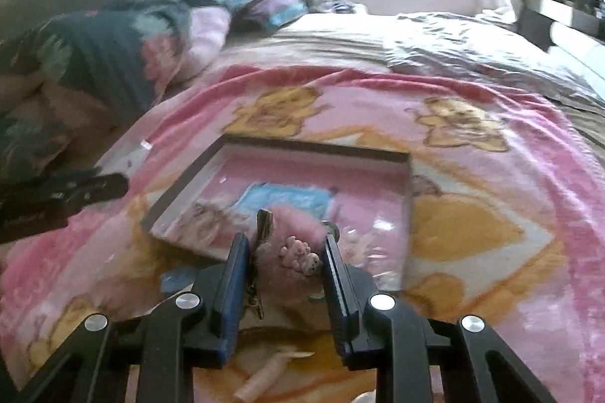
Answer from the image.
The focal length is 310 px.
Prompt: How wide should I open the fingers to get around the pink fluffy clip?
Response: 2.4 cm

Prompt: What's your best estimate of how long the pink fluffy clip is?
Response: 3.9 cm

